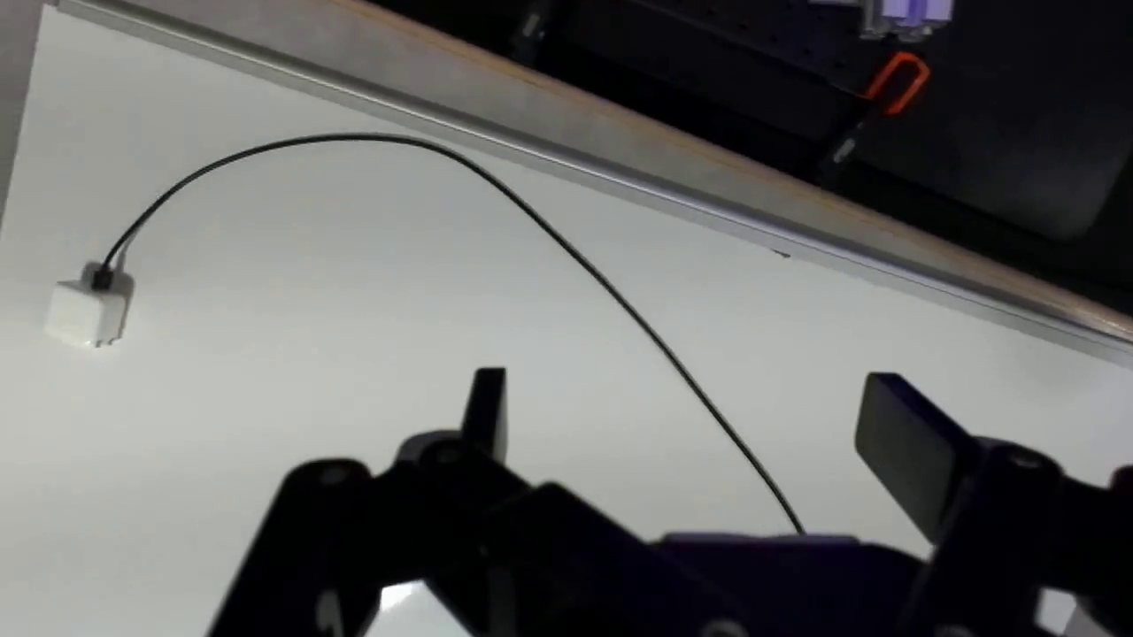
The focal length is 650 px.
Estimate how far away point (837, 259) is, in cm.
47.5
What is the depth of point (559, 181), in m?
0.49
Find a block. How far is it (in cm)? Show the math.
Position in the image: (84, 313)
Edges: (79, 346), (91, 289)
Apparent span = √((91 - 79)² + (346 - 289)²) = 58 px
Real span ≈ 4.8 cm
Distance = focal length × real span / apparent span = 650 × 4.8 / 58 = 53.8 cm
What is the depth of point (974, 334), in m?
0.48
